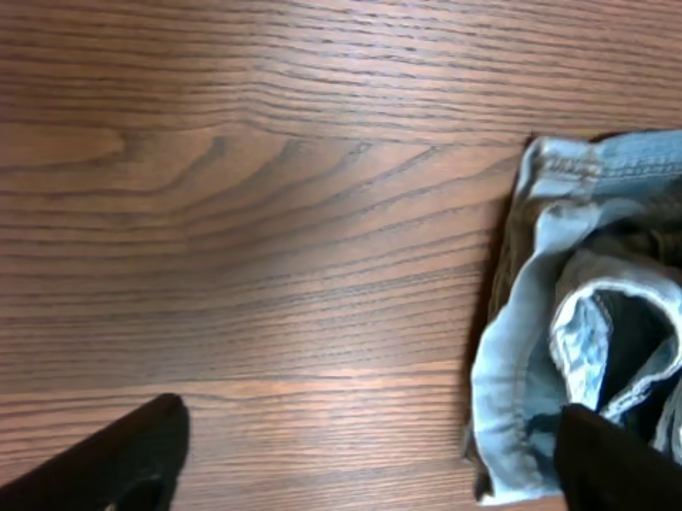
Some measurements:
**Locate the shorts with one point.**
(658, 284)

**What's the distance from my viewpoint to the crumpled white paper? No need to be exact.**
No crumpled white paper visible

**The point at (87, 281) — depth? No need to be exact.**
8 inches

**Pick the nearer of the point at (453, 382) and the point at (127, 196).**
The point at (127, 196)

